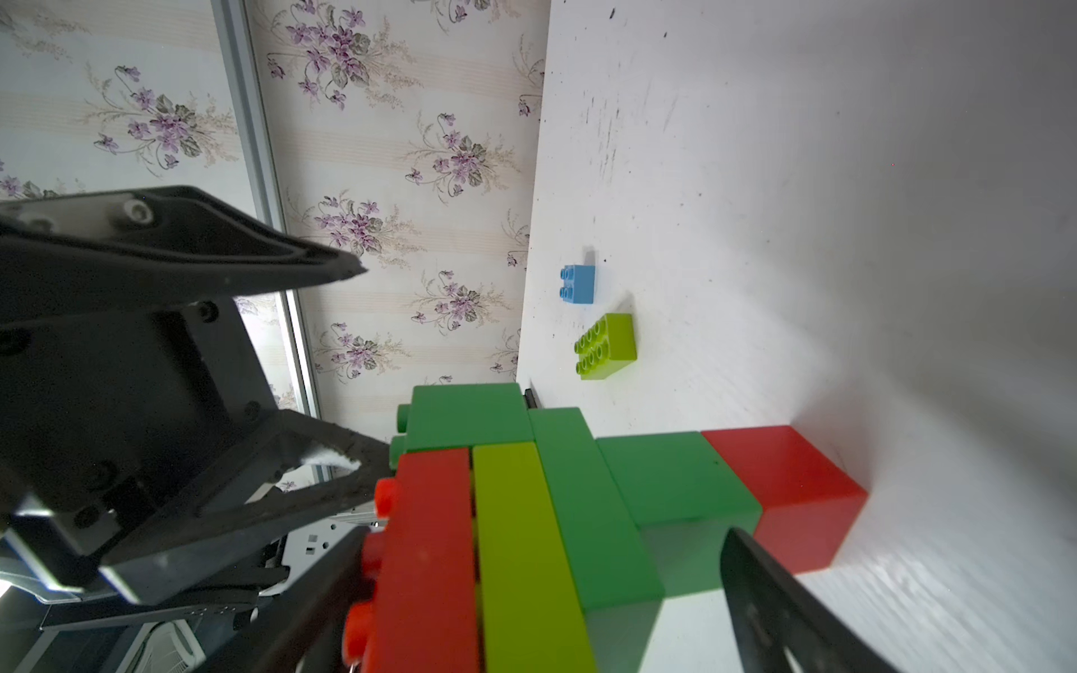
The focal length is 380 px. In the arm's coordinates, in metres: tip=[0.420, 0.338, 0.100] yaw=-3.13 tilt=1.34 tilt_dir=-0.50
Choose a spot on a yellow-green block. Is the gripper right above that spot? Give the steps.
Yellow-green block: at (512, 524)
Where the gripper would land: (776, 518)
Offset right in the picture: about 0.009 m (measured parallel to the ground, though from here the point appears left of the landing spot)
Offset up in the picture: about 0.011 m
Picture right, in the arm's axes = (cos(yaw), sin(yaw)) = (cos(-3.13), sin(-3.13)) = (-1.000, -0.012)
Picture up, in the arm's axes = (-sin(yaw), cos(yaw)) = (0.012, -1.000)
Move = offset right * picture right + offset up * picture up = 0.009 * (-1.000, -0.012) + 0.011 * (0.012, -1.000) = (-0.009, -0.011) m
Target = tip + move = (0.420, 0.338) + (-0.009, -0.011) = (0.411, 0.327) m
Length of the move = sqrt((-0.009)^2 + (-0.011)^2) = 0.014 m
Lined up (within 0.02 m)? 0.014 < 0.02, so yes
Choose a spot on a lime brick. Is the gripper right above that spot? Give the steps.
Lime brick: at (608, 346)
Where the gripper would land: (776, 518)
Offset right in the picture: about -0.136 m
Offset up in the picture: about 0.049 m
Picture right, in the arm's axes = (cos(yaw), sin(yaw)) = (cos(-3.13), sin(-3.13)) = (-1.000, -0.012)
Picture up, in the arm's axes = (-sin(yaw), cos(yaw)) = (0.012, -1.000)
Move = offset right * picture right + offset up * picture up = -0.136 * (-1.000, -0.012) + 0.049 * (0.012, -1.000) = (0.137, -0.047) m
Target = tip + move = (0.420, 0.338) + (0.137, -0.047) = (0.557, 0.291) m
Length of the move = sqrt(0.137^2 + (-0.047)^2) = 0.145 m
Lined up (within 0.02 m)? 0.145 >= 0.02, so no
